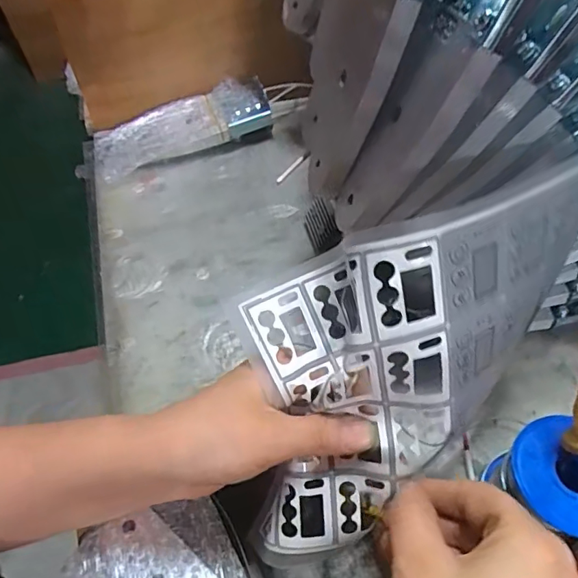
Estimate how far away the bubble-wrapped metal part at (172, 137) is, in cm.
50.7
